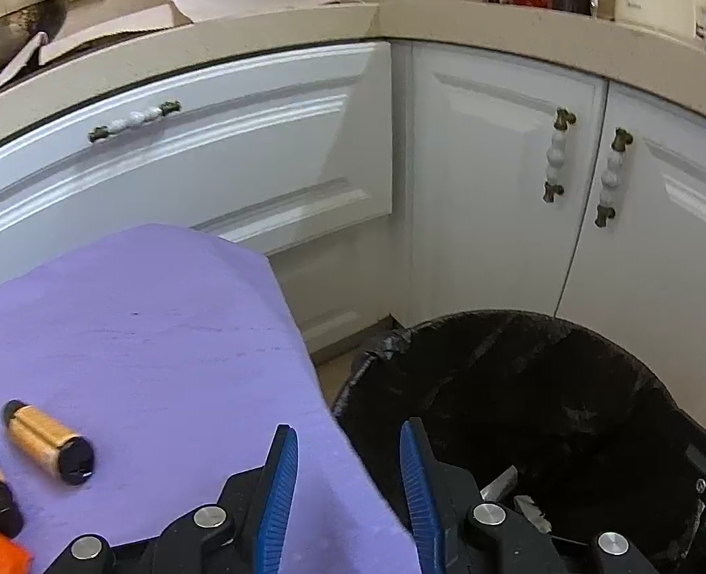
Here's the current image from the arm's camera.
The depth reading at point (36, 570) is 10.7 cm.
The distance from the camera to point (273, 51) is 52.0 cm.
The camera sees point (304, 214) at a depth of 66.2 cm.
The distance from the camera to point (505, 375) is 35.1 cm.
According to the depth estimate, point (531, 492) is 36.4 cm from the camera.
